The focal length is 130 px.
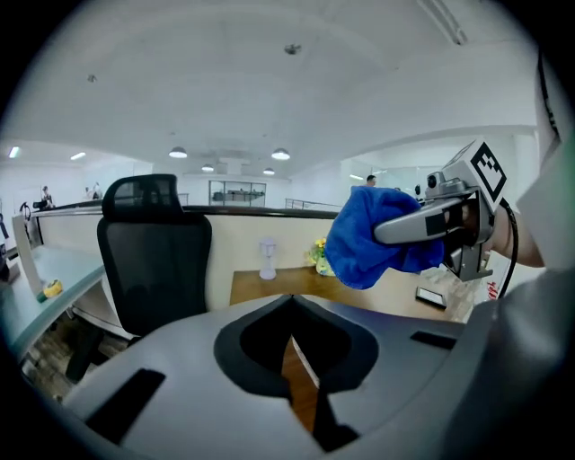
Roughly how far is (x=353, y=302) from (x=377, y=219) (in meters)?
0.46

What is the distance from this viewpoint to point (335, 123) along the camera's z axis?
2765 mm

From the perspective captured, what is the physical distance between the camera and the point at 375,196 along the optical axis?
0.14 metres

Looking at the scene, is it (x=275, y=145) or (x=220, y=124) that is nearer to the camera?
(x=220, y=124)

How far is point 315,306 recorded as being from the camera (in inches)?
3.36

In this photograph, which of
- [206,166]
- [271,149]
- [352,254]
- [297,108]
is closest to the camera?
[352,254]

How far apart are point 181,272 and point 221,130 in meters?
4.57

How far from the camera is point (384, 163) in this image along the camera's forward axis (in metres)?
3.46

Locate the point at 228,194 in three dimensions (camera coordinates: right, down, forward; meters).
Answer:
(-2.759, -1.534, 5.729)

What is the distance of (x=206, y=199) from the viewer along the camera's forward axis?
5.59m

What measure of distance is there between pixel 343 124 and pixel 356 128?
1.513 ft

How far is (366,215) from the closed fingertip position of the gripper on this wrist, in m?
0.11

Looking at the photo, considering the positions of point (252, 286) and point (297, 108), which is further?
point (297, 108)

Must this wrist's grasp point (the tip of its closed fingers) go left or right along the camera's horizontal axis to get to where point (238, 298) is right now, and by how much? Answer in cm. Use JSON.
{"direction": "left", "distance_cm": 19.2}

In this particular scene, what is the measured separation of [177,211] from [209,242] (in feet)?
0.54

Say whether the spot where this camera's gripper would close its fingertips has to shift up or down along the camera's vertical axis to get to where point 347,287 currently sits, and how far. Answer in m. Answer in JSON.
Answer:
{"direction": "down", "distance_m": 0.214}

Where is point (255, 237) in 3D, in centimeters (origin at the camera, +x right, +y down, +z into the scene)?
(-15.5, 4.2, 60.6)

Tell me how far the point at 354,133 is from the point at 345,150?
468 millimetres

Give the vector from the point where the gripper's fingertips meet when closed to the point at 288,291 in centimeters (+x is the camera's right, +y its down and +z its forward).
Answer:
(-1.1, 19.9, 40.1)

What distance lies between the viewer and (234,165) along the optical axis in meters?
5.08

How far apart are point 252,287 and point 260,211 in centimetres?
33.3

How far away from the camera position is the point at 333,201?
12.105ft

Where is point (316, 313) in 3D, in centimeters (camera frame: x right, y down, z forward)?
(1.7, 5.3, 7.6)

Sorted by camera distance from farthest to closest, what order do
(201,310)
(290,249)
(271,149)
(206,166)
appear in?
(206,166), (271,149), (290,249), (201,310)

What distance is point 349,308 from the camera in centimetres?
7.6

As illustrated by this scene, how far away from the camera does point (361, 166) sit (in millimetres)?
3637

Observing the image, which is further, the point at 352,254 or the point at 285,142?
the point at 285,142
